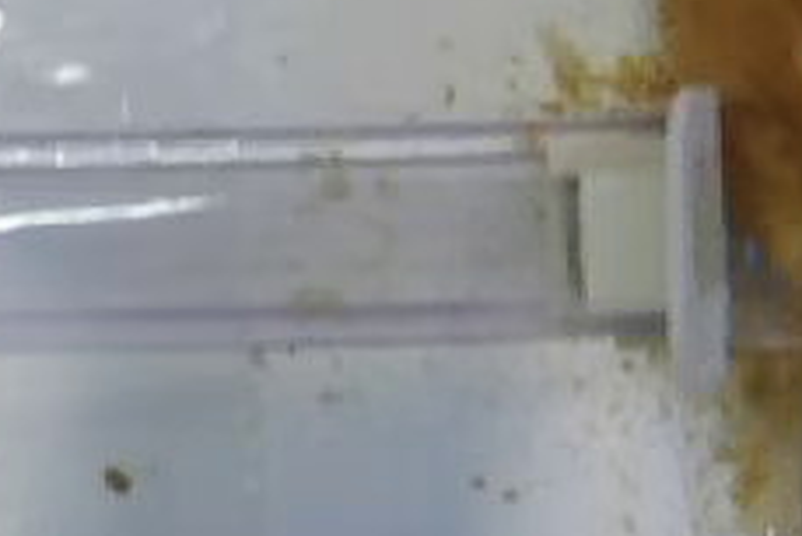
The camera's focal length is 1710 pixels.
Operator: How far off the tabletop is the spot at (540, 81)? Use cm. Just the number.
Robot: 0.0
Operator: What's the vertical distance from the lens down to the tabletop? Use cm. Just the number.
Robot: 26.4
